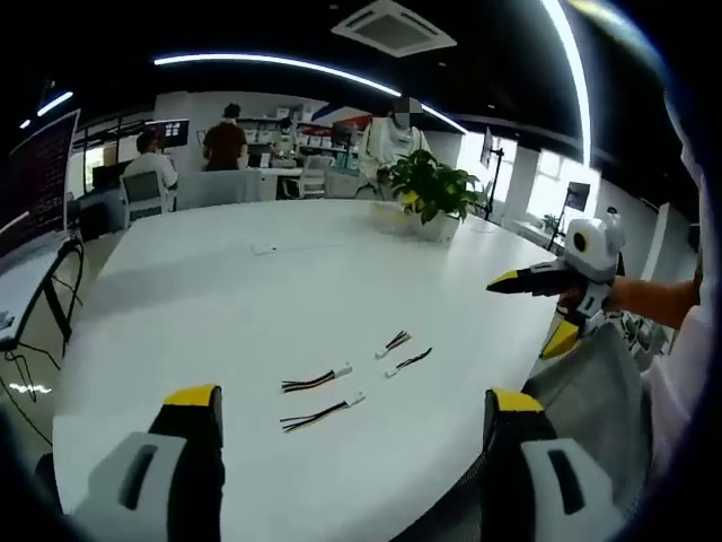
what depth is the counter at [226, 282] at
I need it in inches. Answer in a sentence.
The counter at [226, 282] sits about 16.5 inches away.
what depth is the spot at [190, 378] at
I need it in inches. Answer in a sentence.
The spot at [190, 378] sits about 8.8 inches away.
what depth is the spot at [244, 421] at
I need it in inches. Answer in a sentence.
The spot at [244, 421] sits about 7.9 inches away.
